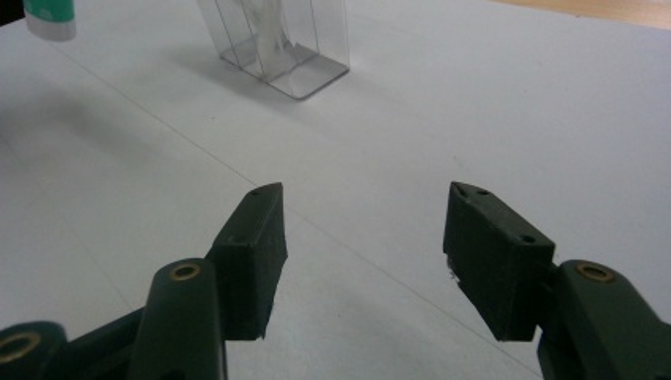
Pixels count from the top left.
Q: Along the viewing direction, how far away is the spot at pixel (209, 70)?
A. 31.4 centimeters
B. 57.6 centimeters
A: A.
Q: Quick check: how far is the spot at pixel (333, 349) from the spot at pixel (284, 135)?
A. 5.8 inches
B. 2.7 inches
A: A.
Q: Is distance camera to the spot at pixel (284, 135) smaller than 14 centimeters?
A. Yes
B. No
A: B.
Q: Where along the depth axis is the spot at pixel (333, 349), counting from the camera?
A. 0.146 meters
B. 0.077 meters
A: A.
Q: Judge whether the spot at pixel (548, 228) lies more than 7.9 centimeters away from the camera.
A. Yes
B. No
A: A.
